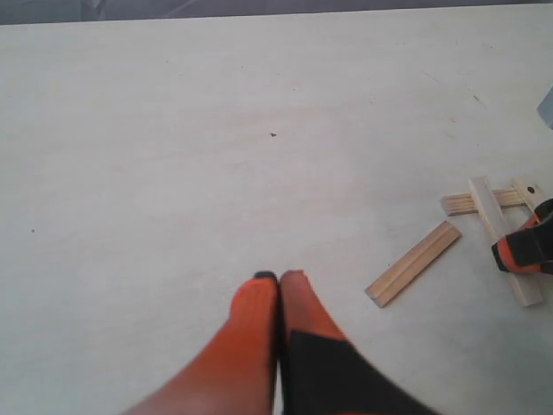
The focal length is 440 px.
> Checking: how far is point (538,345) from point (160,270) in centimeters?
30.4
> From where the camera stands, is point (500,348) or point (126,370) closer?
point (126,370)
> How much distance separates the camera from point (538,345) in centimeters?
35.8
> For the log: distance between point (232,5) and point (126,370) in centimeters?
56.6
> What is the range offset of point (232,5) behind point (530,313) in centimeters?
30.0
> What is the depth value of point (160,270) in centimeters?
34.0
